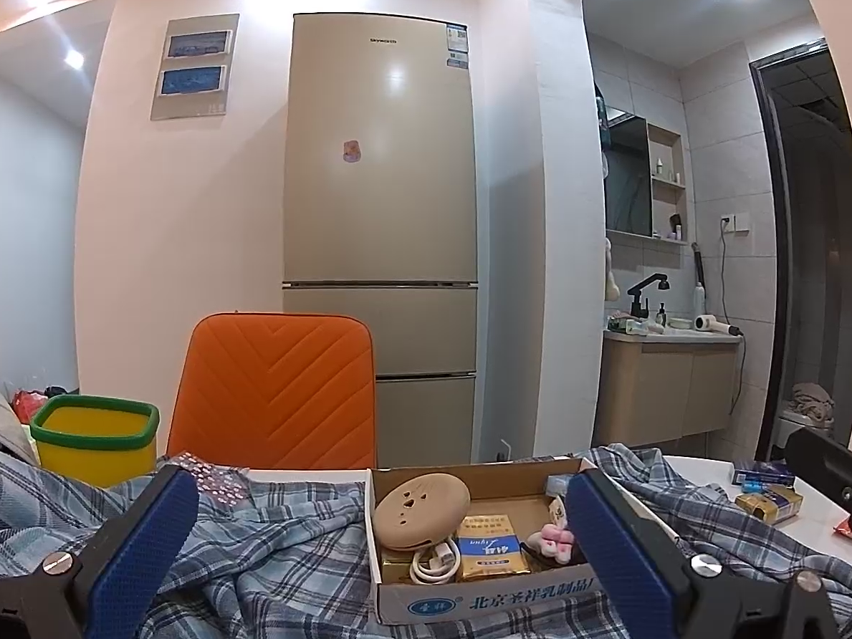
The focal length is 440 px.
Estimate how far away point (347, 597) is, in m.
0.286
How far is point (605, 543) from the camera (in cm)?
8.3
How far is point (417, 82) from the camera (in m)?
1.065
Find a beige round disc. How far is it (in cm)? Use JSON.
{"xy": [418, 515], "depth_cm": 31.2}
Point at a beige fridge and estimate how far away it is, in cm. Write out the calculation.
Position in the image: (378, 143)
Opposite edges: (284, 239), (476, 239)
Size in pixels = 476 - 284 = 192 px
Real size ≈ 50.2 cm
Distance from the camera = focal length × real size / size in pixels = 440 × 50.2 / 192 = 115.0 cm
